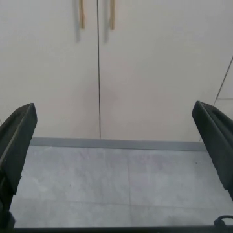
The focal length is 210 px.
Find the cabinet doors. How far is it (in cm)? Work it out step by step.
Position in the image: (165, 64)
Edge pixels: (100, 70), (226, 70)
Apparent size = 226 - 100 = 126 px
Physical size ≈ 42.2 cm
Distance from the camera = focal length · physical size / apparent size = 210 · 42.2 / 126 = 70.3 cm
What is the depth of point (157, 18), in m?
0.600
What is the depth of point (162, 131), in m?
0.895
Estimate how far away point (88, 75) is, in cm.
73.1
